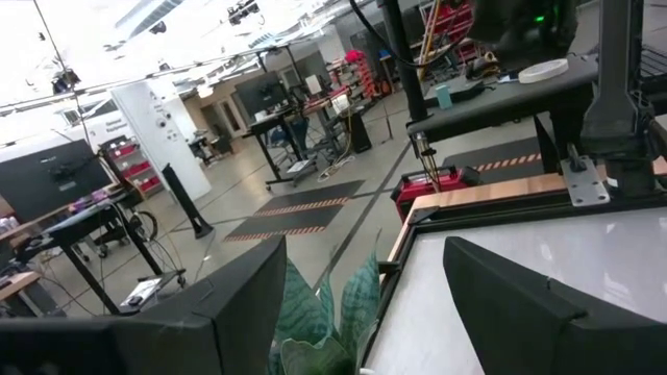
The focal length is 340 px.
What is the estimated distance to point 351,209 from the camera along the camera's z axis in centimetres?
301.1

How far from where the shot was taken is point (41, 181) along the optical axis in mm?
2239

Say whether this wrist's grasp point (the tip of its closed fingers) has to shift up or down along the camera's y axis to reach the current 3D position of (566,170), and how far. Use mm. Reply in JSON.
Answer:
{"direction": "up", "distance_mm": 59}

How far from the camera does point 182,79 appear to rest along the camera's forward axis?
4.947m

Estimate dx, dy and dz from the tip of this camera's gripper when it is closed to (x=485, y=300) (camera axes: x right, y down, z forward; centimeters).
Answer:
(2.7, 0.8, -2.7)

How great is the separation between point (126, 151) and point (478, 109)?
4.816 metres

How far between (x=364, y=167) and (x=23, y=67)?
155.19 inches

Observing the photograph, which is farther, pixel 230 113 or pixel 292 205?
pixel 230 113

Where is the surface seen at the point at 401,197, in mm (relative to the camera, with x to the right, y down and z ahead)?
(390, 40, 2023)

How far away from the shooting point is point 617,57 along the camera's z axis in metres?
0.456

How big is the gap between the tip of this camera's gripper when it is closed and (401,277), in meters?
0.512

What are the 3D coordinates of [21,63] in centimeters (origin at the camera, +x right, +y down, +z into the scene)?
(-344.5, -139.6, 365.8)

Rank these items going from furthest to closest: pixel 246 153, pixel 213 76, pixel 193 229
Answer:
pixel 246 153
pixel 213 76
pixel 193 229

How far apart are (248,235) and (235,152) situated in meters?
2.489

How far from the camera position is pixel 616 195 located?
0.532 metres

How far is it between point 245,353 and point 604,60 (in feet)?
1.962

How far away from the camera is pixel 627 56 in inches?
17.72

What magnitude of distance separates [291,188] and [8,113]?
3148 mm

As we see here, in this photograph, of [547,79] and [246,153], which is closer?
[547,79]

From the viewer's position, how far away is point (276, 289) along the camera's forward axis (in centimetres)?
9.3

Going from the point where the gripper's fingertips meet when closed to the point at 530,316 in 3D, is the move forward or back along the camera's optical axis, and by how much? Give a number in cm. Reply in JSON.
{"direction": "back", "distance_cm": 4.2}

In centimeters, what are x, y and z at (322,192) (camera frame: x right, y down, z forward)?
(-15.2, 1.6, 368.7)

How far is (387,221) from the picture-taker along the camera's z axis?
2575mm

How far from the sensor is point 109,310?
8.724 ft

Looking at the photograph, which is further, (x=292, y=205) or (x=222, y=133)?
(x=222, y=133)

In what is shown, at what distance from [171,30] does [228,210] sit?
256.1cm

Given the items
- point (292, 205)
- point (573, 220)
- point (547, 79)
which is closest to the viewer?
point (573, 220)
